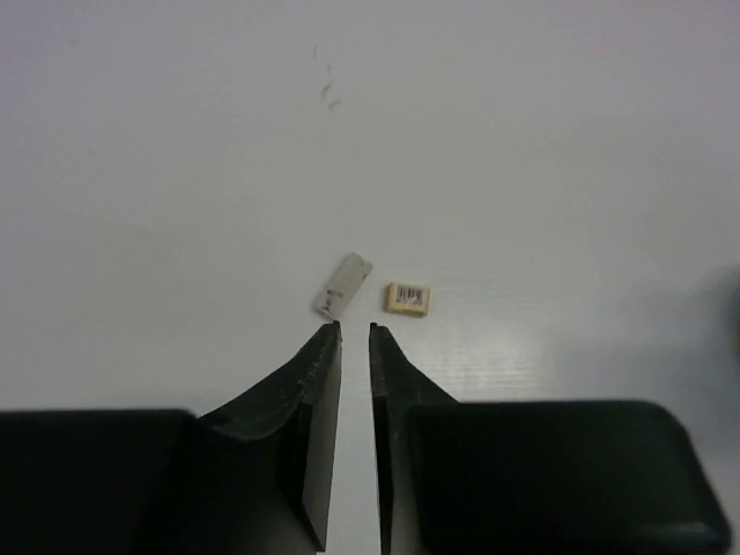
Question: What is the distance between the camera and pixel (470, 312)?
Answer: Roughly 37.0 cm.

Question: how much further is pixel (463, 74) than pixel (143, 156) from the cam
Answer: Roughly 6.2 cm.

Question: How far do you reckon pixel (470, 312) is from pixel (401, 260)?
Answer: Roughly 7.0 cm.

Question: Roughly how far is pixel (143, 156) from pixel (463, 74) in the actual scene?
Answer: Roughly 29.7 cm.

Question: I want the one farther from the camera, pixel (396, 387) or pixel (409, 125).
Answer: Pixel (409, 125).

